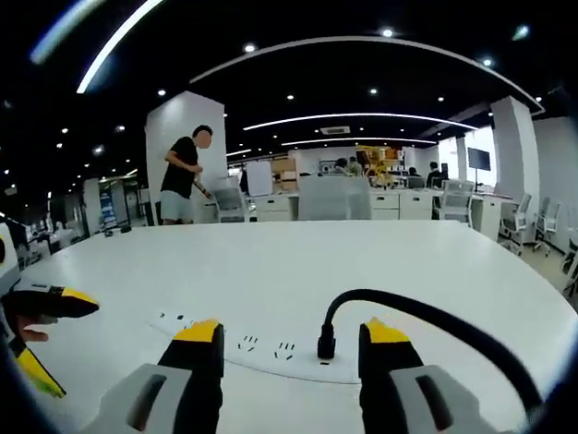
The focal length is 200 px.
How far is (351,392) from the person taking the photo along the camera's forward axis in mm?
104

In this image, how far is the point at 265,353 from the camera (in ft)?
0.529

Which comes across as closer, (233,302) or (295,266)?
(233,302)

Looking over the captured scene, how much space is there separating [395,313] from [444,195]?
6.634 ft

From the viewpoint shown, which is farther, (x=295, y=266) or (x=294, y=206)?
(x=294, y=206)

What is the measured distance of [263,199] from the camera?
7.068 feet

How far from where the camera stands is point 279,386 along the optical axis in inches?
4.72

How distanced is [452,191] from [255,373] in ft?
7.390

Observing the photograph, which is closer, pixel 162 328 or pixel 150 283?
pixel 162 328

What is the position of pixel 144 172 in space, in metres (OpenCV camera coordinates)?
(-2.426, -0.807, 2.576)

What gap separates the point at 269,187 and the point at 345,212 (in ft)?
4.108

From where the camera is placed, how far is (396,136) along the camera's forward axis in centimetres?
477.4

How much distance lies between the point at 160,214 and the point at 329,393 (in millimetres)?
2659

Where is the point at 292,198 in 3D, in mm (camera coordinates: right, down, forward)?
(36, -211, 2179)

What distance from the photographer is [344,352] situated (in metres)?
0.152

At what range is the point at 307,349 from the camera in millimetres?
164

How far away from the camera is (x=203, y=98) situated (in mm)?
2488
